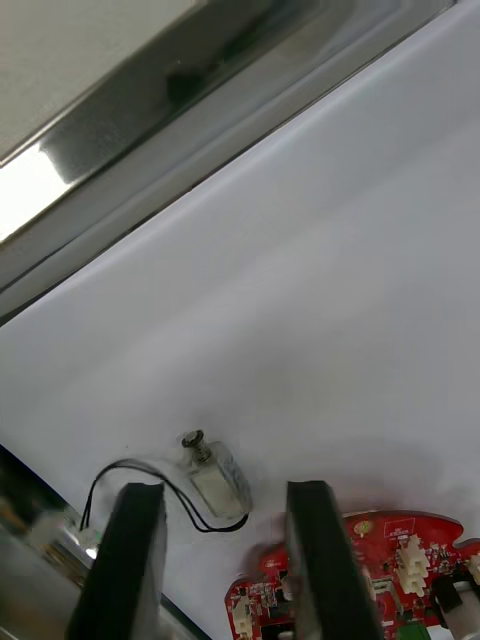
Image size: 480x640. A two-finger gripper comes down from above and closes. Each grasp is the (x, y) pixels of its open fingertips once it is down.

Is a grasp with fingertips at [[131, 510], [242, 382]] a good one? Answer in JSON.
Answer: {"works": false, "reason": "slips"}

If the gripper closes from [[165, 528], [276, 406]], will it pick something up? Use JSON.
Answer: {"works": true}

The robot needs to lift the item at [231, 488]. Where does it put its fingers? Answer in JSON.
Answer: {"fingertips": [[169, 494], [265, 449]]}

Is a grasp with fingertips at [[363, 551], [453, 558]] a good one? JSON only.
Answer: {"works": true}

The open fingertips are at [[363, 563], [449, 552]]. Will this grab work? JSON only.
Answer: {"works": true}

